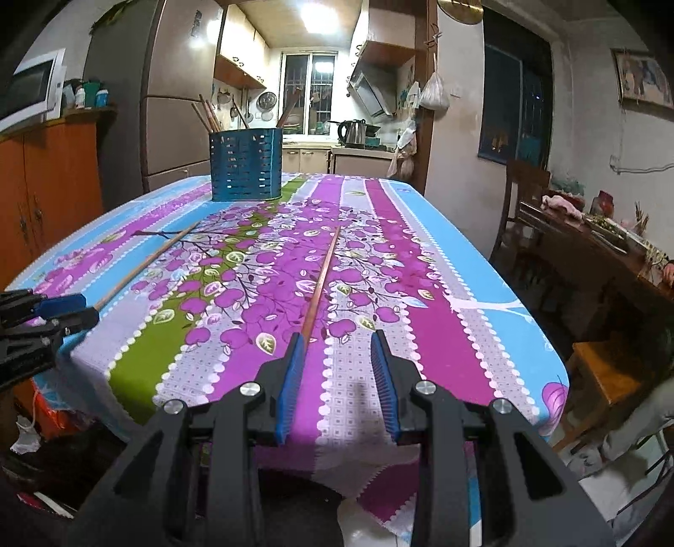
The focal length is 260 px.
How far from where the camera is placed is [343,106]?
9.984ft

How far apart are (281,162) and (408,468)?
49.7cm

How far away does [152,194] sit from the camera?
0.57 metres

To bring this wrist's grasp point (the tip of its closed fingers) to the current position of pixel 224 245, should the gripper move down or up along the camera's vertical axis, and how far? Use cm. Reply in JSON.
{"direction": "up", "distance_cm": 7.5}

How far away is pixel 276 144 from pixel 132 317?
0.39 m

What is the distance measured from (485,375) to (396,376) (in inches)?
3.96

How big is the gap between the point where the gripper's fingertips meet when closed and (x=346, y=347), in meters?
0.04

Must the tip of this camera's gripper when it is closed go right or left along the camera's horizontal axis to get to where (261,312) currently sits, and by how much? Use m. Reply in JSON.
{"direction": "left", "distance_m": 0.059}

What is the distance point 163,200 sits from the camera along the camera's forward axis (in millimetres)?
492

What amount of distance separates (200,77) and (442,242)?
4.749 ft

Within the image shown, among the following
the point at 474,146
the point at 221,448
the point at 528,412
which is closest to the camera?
the point at 221,448

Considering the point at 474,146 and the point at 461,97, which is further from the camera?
the point at 474,146

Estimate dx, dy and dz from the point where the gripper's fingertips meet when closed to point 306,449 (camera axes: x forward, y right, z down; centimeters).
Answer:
(-2.5, -1.6, 4.6)

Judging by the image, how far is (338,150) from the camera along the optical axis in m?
1.65

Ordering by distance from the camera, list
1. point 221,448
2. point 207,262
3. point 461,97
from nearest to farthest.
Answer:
point 221,448 → point 207,262 → point 461,97

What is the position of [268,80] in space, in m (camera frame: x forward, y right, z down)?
(2.731, -0.974, -2.769)

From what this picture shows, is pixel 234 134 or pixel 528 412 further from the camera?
pixel 234 134

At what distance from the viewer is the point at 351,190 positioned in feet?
1.88

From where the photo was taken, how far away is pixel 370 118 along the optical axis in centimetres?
276.7

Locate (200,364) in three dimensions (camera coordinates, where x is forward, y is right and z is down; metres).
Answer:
(0.139, -0.086, 0.053)

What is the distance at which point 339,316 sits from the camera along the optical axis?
0.627 ft

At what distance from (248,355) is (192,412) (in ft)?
0.28

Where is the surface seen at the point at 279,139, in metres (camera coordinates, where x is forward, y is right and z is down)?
(0.422, -0.111, -0.259)

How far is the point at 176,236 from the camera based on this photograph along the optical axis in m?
0.30

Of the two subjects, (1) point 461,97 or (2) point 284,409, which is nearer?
(2) point 284,409

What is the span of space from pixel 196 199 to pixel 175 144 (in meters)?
0.77

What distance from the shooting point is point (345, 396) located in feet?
0.43
